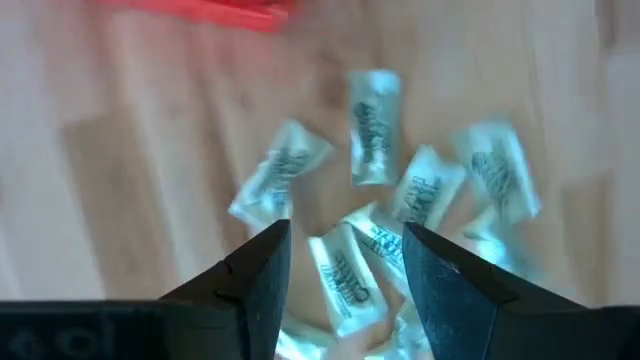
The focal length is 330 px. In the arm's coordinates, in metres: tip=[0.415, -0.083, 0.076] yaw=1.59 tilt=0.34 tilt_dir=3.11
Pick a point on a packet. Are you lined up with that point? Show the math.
Packet: at (376, 84)
Going straight down, the gripper lands at: (338, 215)
Gap right in the image ≈ 0.021 m
Gap up in the image ≈ 0.074 m
Image right, in the arm's axes = (cos(yaw), sin(yaw)) = (cos(1.59), sin(1.59)) = (-0.019, 1.000)
Image up, in the arm's axes = (-sin(yaw), cos(yaw)) = (-1.000, -0.019)
Move = gap right × image right + gap up × image up = 0.021 × (-0.019, 1.000) + 0.074 × (-1.000, -0.019) = (-0.074, 0.020) m
Goal = tip + move = (0.415, -0.083) + (-0.074, 0.020) = (0.341, -0.063) m
Distance to move = √((-0.074)² + 0.020²) = 0.077 m
Lined up (within 0.02 m)? 0.077 ≥ 0.02, so no
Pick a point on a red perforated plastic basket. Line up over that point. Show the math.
Red perforated plastic basket: at (261, 15)
Going straight down, the gripper lands at: (338, 215)
Gap right in the image ≈ -0.040 m
Gap up in the image ≈ 0.103 m
Image right, in the arm's axes = (cos(yaw), sin(yaw)) = (cos(1.59), sin(1.59)) = (-0.019, 1.000)
Image up, in the arm's axes = (-sin(yaw), cos(yaw)) = (-1.000, -0.019)
Move = gap right × image right + gap up × image up = -0.040 × (-0.019, 1.000) + 0.103 × (-1.000, -0.019) = (-0.102, -0.042) m
Goal = tip + move = (0.415, -0.083) + (-0.102, -0.042) = (0.313, -0.125) m
Distance to move = √((-0.102)² + (-0.042)²) = 0.110 m
Lined up before the move (within 0.02 m)? 0.110 ≥ 0.02, so no
